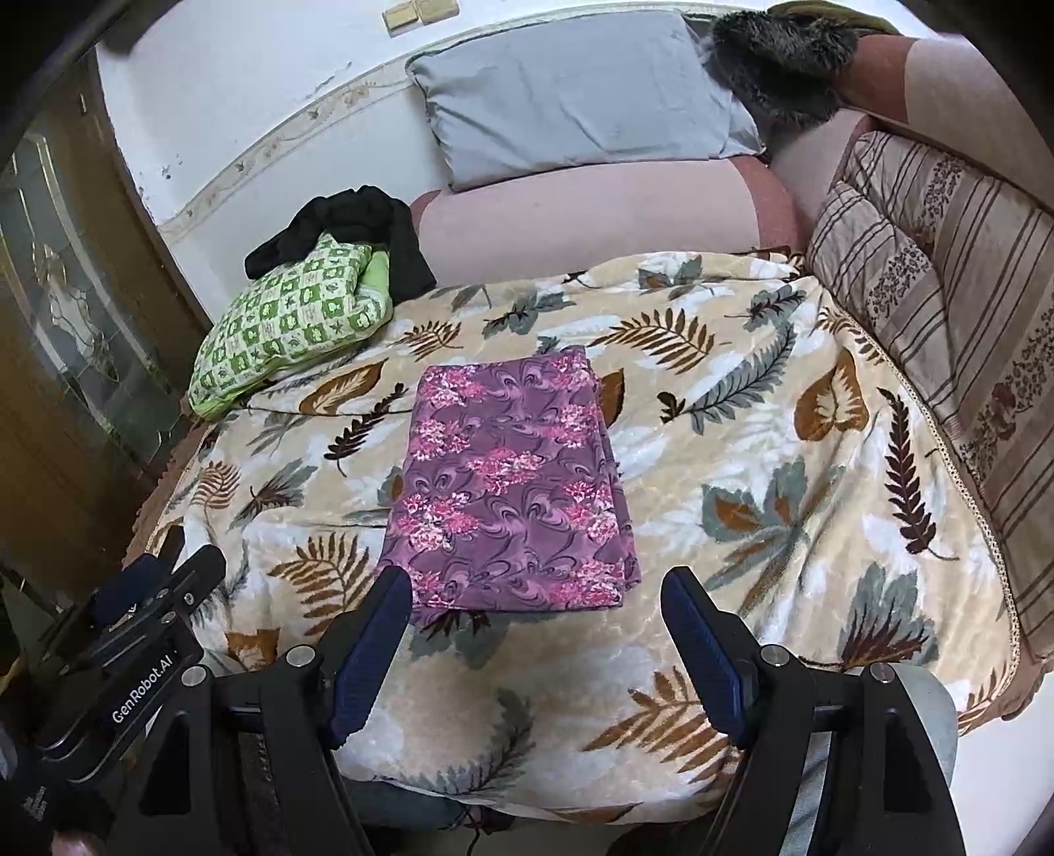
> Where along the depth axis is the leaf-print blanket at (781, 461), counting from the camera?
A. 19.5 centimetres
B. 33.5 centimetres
B
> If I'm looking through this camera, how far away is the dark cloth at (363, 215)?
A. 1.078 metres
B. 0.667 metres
B
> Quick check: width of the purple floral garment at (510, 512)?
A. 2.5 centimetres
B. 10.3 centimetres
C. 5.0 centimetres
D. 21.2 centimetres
D
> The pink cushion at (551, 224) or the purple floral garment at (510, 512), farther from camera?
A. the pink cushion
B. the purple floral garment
A
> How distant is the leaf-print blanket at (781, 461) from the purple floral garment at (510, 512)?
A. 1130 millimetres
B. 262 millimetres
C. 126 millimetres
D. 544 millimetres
B
